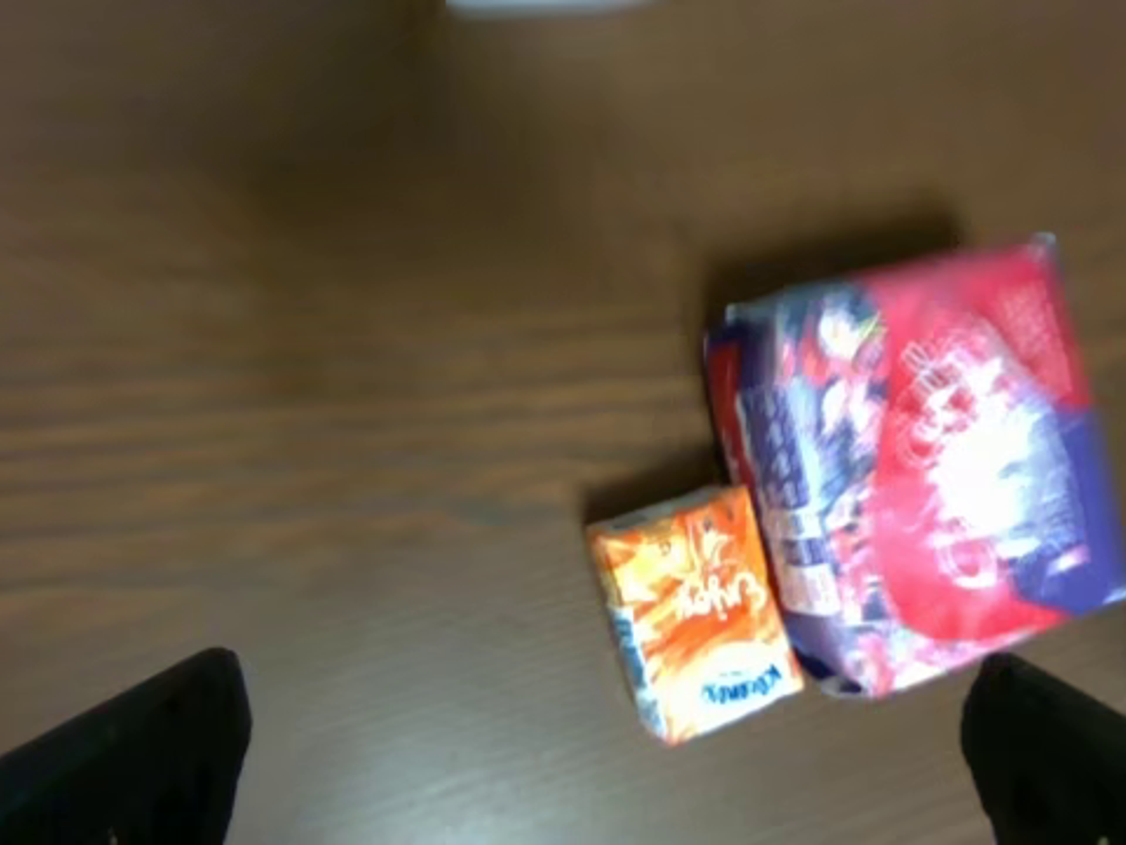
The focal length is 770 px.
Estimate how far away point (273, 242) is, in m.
0.244
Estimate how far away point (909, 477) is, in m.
0.234
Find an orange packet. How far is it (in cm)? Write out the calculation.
Location: (695, 611)
Opposite edges: (661, 504), (729, 724)
Apparent size = sqrt((729 - 661)**2 + (724 - 504)**2) = 230 px
True size ~ 7.4 cm
Distance from the camera = focal length * true size / apparent size = 770 * 7.4 / 230 = 24.8 cm
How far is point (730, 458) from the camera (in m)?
0.266
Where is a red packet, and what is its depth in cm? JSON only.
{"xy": [923, 458], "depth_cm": 23.5}
